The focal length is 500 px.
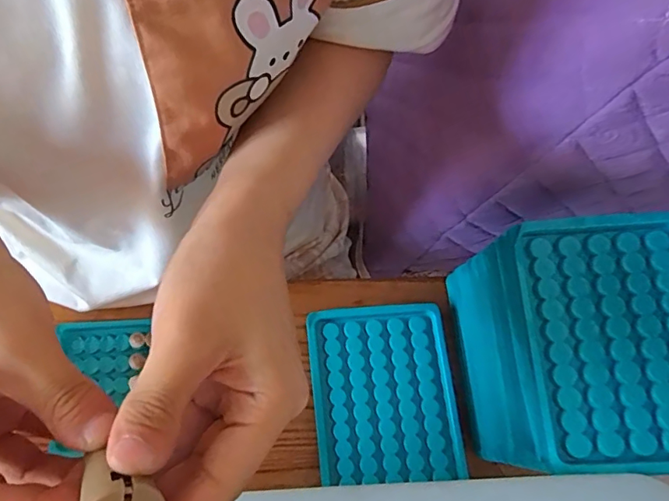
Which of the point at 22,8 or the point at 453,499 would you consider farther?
the point at 453,499

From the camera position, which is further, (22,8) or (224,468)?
(22,8)

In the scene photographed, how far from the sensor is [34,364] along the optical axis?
6.06 inches

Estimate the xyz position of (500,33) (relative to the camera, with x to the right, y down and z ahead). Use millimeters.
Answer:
(94, -126, 307)

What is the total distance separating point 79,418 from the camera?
0.155 m

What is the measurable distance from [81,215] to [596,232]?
0.956 feet

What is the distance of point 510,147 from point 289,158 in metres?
0.152

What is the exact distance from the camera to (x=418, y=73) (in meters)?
0.401

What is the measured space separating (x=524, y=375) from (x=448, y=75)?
0.206 metres

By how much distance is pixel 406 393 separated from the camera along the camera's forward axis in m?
0.356

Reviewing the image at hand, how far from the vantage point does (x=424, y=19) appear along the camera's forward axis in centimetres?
28.3

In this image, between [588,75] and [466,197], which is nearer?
[588,75]

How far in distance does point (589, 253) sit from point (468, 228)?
4.73 inches

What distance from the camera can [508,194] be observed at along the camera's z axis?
34.9 centimetres

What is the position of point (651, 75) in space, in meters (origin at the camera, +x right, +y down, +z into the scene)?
(0.136, -0.076, 0.239)

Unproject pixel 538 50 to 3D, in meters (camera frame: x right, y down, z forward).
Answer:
(0.103, -0.104, 0.277)

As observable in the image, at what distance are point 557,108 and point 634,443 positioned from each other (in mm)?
172

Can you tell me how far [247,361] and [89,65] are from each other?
136 mm

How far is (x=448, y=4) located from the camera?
29.4 centimetres

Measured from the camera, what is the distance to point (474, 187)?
0.354 m

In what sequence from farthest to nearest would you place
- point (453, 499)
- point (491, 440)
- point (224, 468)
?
point (491, 440)
point (453, 499)
point (224, 468)

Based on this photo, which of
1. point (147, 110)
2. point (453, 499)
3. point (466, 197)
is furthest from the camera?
point (466, 197)

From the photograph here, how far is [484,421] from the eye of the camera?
0.340 metres
